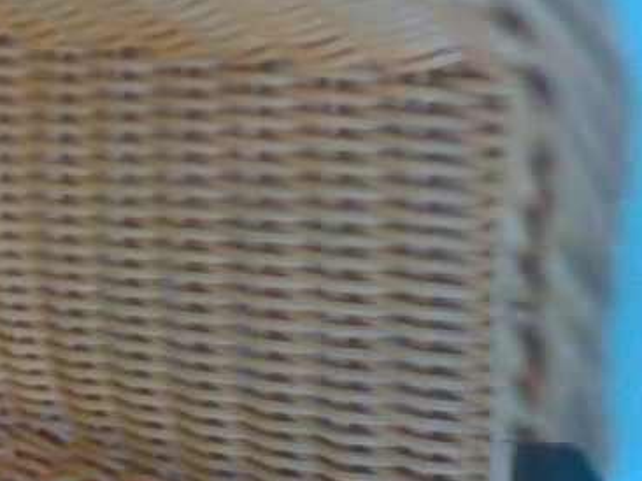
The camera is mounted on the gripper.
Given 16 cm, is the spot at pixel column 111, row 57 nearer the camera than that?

No.

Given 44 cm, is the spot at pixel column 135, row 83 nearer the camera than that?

Yes.

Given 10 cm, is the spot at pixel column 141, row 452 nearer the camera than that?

No.

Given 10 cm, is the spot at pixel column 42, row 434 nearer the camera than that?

No.

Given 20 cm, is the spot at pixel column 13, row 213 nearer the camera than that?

No.

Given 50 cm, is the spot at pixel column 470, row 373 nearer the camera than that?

Yes.

